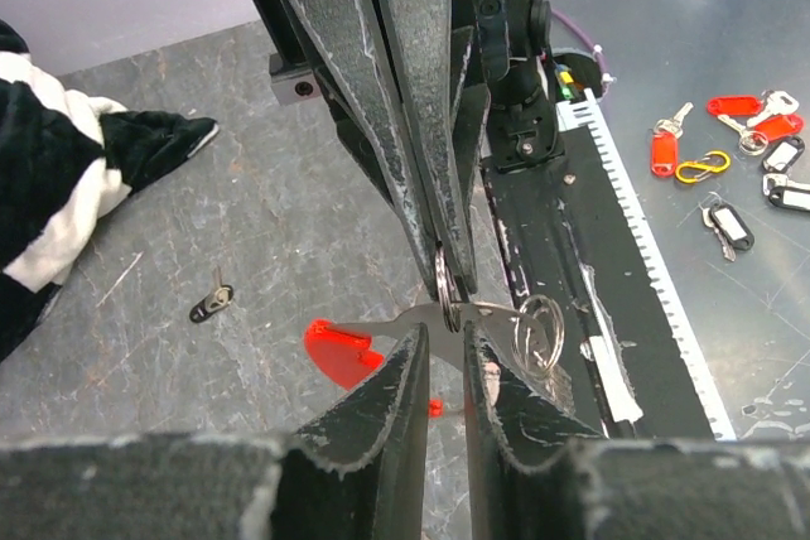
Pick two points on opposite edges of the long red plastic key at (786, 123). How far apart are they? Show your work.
Real size ≈ 4.2 cm
Endpoints: (761, 133), (803, 118)
Size in the image = √((803 - 761)² + (133 - 118)²) = 45 px
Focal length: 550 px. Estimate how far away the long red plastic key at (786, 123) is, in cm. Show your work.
Depth = focal length · real size / size in the image = 550 · 4.2 / 45 = 51.3 cm
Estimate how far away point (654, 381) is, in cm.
41.8
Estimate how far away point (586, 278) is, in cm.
46.7
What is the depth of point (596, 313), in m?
0.451
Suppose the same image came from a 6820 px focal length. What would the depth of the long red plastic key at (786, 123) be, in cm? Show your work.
Depth = focal length · real size / size in the image = 6820 · 4.2 / 45 = 636.5 cm
